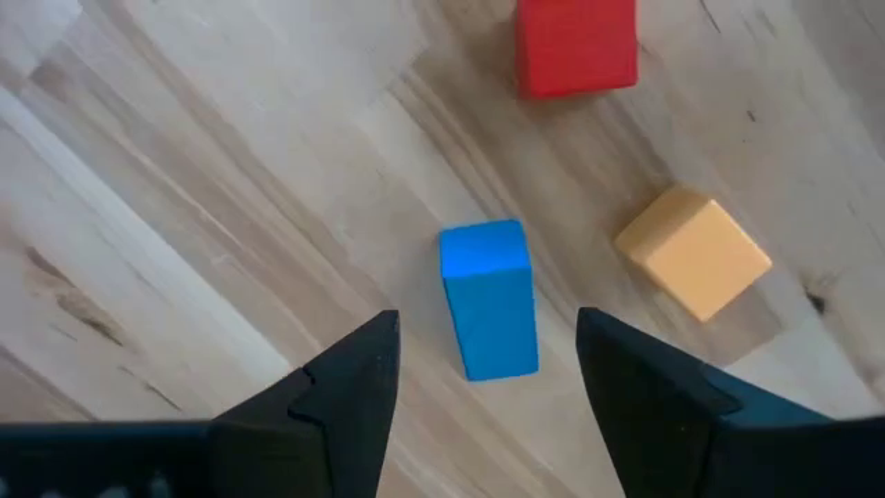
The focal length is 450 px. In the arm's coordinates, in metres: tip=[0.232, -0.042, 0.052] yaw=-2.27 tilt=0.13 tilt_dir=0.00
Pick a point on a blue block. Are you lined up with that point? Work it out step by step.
Blue block: pixel (491, 296)
Spot straight below the gripper: (491, 274)
Error right in the image ≈ 0.000 m
Error up in the image ≈ -0.009 m
Image right, in the arm's axes = (cos(yaw), sin(yaw)) = (cos(-2.27), sin(-2.27)) = (-0.644, -0.765)
Image up, in the arm's axes = (-sin(yaw), cos(yaw)) = (0.765, -0.644)
Move = error right × image right + error up × image up = 0.000 × (-0.644, -0.765) + (-0.009) × (0.765, -0.644) = (-0.007, 0.006) m
New position = tip + move = (0.232, -0.042) + (-0.007, 0.006) = (0.225, -0.036) m
Distance to move = √((-0.007)² + 0.006²) = 0.009 m
Lined up (within 0.02 m)? 0.009 < 0.02, so yes
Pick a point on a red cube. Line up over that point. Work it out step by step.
Red cube: pixel (577, 46)
Spot straight below the gripper: (491, 274)
Error right in the image ≈ 0.022 m
Error up in the image ≈ 0.069 m
Image right, in the arm's axes = (cos(yaw), sin(yaw)) = (cos(-2.27), sin(-2.27)) = (-0.644, -0.765)
Image up, in the arm's axes = (-sin(yaw), cos(yaw)) = (0.765, -0.644)
Move = error right × image right + error up × image up = 0.022 × (-0.644, -0.765) + 0.069 × (0.765, -0.644) = (0.039, -0.061) m
New position = tip + move = (0.232, -0.042) + (0.039, -0.061) = (0.271, -0.103) m
Distance to move = √(0.039² + (-0.061)²) = 0.072 m
Lined up before the move (within 0.02 m)? 0.072 ≥ 0.02, so no
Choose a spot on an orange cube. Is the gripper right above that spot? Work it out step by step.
Orange cube: pixel (692, 252)
Spot straight below the gripper: (491, 274)
Error right in the image ≈ 0.062 m
Error up in the image ≈ 0.010 m
Image right, in the arm's axes = (cos(yaw), sin(yaw)) = (cos(-2.27), sin(-2.27)) = (-0.644, -0.765)
Image up, in the arm's axes = (-sin(yaw), cos(yaw)) = (0.765, -0.644)
Move = error right × image right + error up × image up = 0.062 × (-0.644, -0.765) + 0.010 × (0.765, -0.644) = (-0.032, -0.054) m
New position = tip + move = (0.232, -0.042) + (-0.032, -0.054) = (0.200, -0.096) m
Distance to move = √((-0.032)² + (-0.054)²) = 0.063 m
Lined up (within 0.02 m)? 0.063 ≥ 0.02, so no
